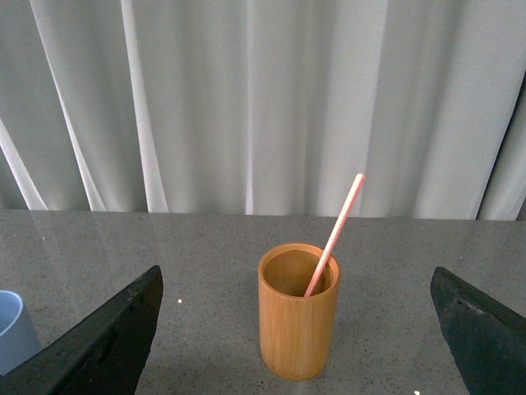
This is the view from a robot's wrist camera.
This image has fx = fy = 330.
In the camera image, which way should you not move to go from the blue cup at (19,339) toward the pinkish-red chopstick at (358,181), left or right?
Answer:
Left.
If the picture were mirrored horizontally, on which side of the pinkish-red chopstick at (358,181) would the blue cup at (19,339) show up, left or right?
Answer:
Right.
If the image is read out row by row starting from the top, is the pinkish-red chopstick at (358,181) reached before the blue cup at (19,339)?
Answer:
Yes.
